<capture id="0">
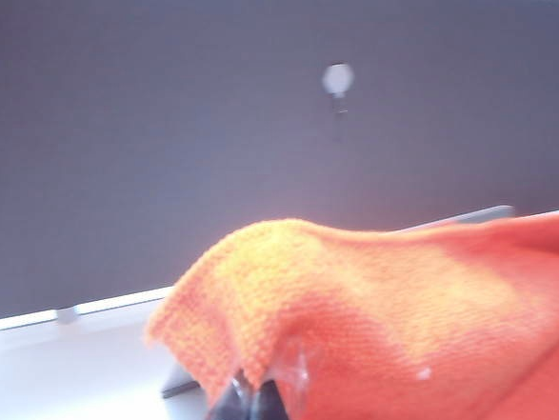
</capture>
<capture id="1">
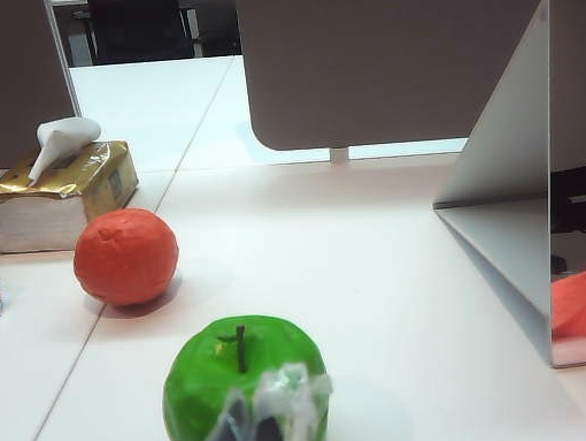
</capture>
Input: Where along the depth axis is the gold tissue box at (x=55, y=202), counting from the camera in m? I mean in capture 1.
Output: 0.466 m.
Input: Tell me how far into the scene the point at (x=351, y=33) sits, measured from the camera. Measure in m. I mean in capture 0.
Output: 0.452 m.
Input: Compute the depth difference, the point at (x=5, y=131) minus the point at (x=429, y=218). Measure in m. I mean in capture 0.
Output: -0.237 m.
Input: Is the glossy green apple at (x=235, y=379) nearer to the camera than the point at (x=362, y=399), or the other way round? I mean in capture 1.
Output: The glossy green apple at (x=235, y=379).
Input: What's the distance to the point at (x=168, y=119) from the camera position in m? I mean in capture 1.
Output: 0.838 m.
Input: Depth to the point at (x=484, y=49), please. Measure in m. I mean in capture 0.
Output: 0.521 m.
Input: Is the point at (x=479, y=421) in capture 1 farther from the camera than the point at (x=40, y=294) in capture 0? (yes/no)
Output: No.
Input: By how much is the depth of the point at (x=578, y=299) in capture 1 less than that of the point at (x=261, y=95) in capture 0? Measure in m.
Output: 0.149 m.
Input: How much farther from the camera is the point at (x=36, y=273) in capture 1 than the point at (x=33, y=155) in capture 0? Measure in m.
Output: 0.067 m.
